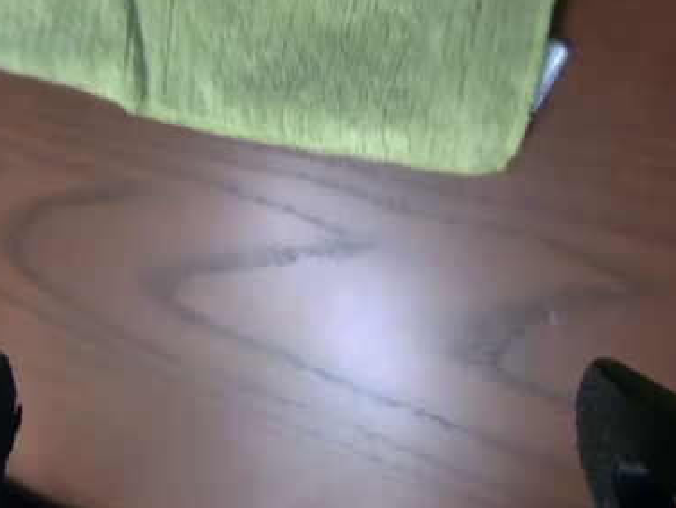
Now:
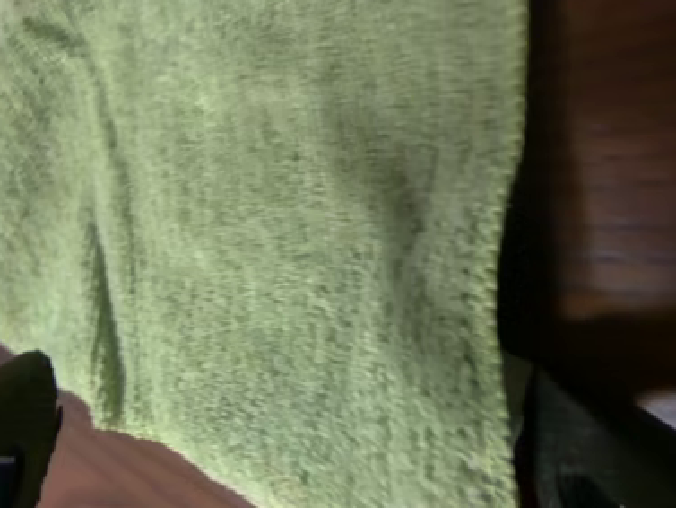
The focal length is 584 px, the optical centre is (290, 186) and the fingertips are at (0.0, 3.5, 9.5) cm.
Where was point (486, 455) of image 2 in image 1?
[524, 81]
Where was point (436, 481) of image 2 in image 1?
[493, 95]
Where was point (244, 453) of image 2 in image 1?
[320, 106]
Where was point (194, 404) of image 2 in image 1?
[256, 83]
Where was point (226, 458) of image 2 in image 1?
[298, 113]
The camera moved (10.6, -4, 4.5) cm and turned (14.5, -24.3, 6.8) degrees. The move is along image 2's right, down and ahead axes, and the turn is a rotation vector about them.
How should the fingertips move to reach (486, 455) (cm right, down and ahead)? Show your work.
Same point in image 1: (524, 81)
Lens distortion: small
Without the rotation = (524, 81) rotated by (-14.5, 24.3, -6.8) degrees = (875, 170)
Shift in x = 875 - 486 = 389 px
Pixels from centre = 875 - 290 = 585 px
Depth = (focal length * move right - pixels from centre * move ahead) / shift = (584 * 10.6 - 585 * 4.5) / 389 = (6190.4 - 2632.5) / 389 = 3557.9 / 389 = 9.1 cm
Right of the camera = (x - centre x) * depth / focal length = (486 - 290) * 9.1 / 584 = 3.1 cm
Down from the camera = (y - centre y) * depth / focal length = (455 - 186) * 9.1 / 584 = 4.2 cm
Offset = (right, down, depth) - fingertips = (3.1, 4.2, 9.1) - (0.0, 3.5, 9.5) = (3.1, 0.7, -0.4) cm
Between the fingers? maybe
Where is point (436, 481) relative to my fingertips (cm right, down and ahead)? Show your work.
Same point in image 1: (493, 95)
Lens distortion: small
Without the rotation = (493, 95) rotated by (-14.5, 24.3, -6.8) degrees = (829, 193)
Shift in x = 829 - 436 = 393 px
Pixels from centre = 829 - 290 = 539 px
Depth = (focal length * move right - pixels from centre * move ahead) / shift = (584 * 10.6 - 539 * 4.5) / 393 = (6190.4 - 2425.5) / 393 = 3764.9 / 393 = 9.6 cm
Right of the camera = (x - centre x) * depth / focal length = (436 - 290) * 9.6 / 584 = 2.4 cm
Down from the camera = (y - centre y) * depth / focal length = (481 - 186) * 9.6 / 584 = 4.8 cm
Offset = (right, down, depth) - fingertips = (2.4, 4.8, 9.6) - (0.0, 3.5, 9.5) = (2.4, 1.3, 0.1) cm
Between the fingers? maybe
